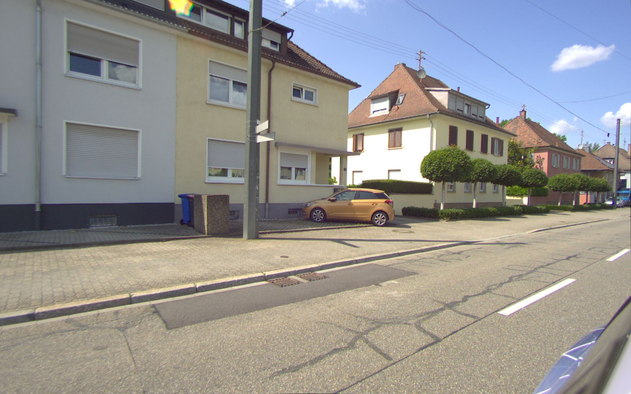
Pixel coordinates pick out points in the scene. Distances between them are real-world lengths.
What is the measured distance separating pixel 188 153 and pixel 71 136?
135 inches

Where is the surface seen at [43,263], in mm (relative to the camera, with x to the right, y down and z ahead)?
(-4889, 1230, 5957)

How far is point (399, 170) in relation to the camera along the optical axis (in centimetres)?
2484

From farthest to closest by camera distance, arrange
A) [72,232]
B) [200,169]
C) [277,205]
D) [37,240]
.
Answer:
1. [277,205]
2. [200,169]
3. [72,232]
4. [37,240]

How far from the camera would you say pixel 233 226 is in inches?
438

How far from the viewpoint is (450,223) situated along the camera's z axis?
619 inches

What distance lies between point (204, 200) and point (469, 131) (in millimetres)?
22140

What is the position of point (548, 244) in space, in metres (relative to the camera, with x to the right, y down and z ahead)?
(7.39, 1.55, 10.16)

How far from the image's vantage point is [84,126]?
9979mm

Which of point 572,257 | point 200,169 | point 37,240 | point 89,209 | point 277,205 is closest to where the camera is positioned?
point 37,240

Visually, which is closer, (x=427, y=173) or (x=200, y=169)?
(x=200, y=169)

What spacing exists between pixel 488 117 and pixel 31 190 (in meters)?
31.9

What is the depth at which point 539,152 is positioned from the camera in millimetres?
36805

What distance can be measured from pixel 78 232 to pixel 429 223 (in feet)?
44.5

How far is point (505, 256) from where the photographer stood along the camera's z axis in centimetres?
814

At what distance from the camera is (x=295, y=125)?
1490 centimetres

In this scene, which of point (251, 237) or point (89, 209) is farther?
point (89, 209)

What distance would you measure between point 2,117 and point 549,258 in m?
14.6

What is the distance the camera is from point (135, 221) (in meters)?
10.9

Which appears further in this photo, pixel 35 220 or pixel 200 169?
pixel 200 169

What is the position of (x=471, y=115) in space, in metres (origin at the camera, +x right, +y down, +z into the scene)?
(12.87, -6.01, 26.28)

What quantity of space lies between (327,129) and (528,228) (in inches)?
398

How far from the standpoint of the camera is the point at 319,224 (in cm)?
1261
